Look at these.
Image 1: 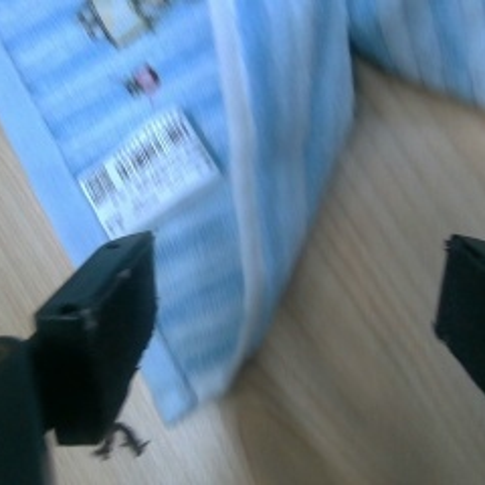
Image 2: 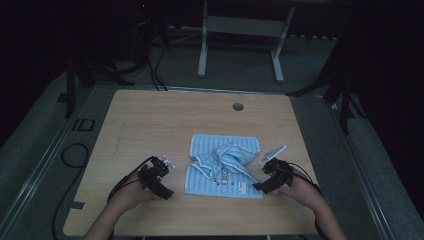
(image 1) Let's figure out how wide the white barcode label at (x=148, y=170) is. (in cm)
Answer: 2.7
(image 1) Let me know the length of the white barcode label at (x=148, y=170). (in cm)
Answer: 4.1
